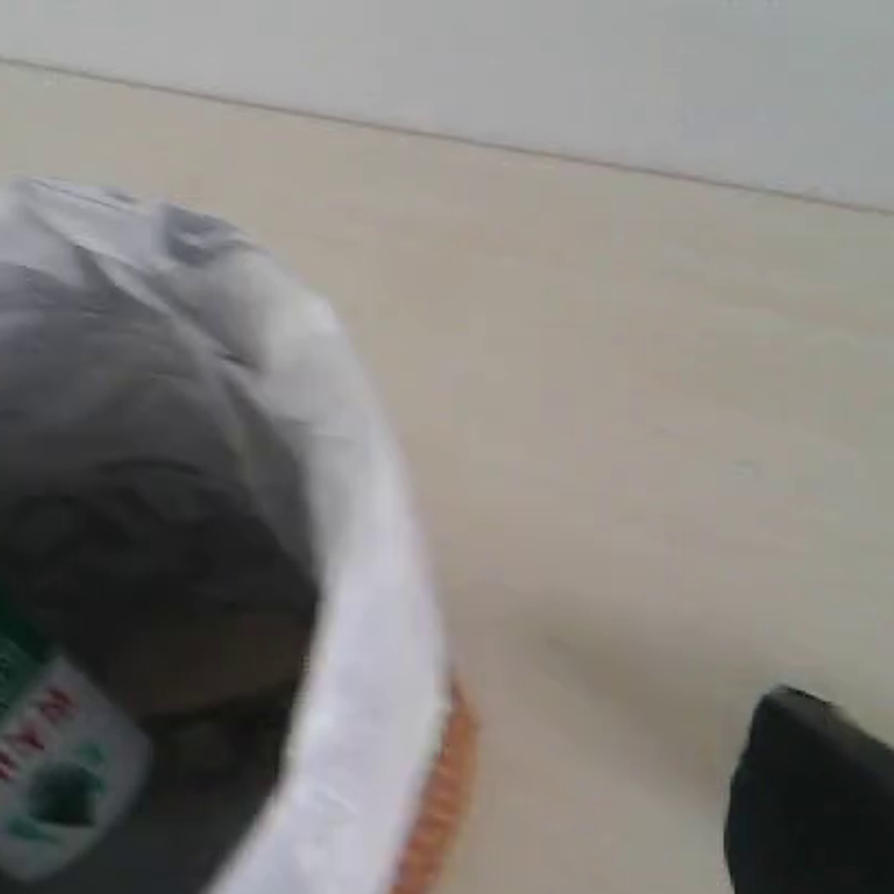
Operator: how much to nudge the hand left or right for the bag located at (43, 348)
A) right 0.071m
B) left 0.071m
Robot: B) left 0.071m
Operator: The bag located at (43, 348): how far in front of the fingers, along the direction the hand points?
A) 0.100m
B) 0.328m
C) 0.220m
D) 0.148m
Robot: C) 0.220m
